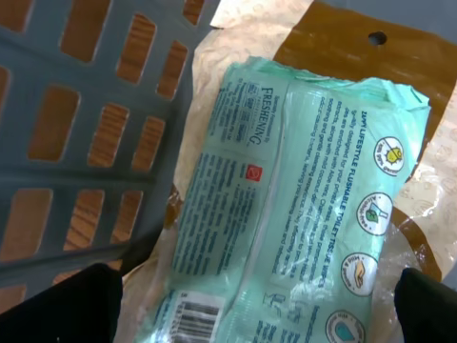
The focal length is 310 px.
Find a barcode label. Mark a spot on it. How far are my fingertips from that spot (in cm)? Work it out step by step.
Where the fingertips would meet: pixel (252, 281), depth ≈ 9.5 cm
Barcode label: pixel (198, 312), depth ≈ 10.1 cm
Forward = object depth - fingertip depth = 10.1 - 9.5 = 0.6 cm
Right of the fingertips ≈ -1.8 cm
Down from the fingertips ≈ 1.2 cm
Total distance = sqrt(forward^2 + right^2 + down^2) = sqrt(0.6^2 + (-1.8)^2 + 1.2^2) = 2.2 cm
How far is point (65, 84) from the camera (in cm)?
10.3
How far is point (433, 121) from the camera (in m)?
0.113
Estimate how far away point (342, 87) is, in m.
0.108
